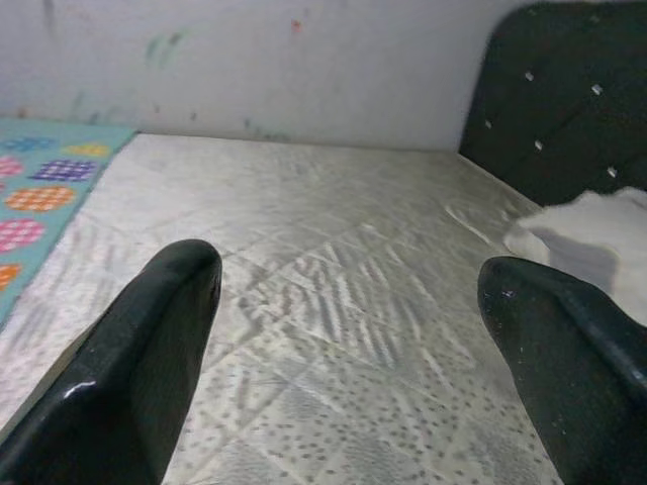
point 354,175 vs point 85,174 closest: point 85,174
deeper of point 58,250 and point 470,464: point 58,250
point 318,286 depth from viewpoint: 0.711 m
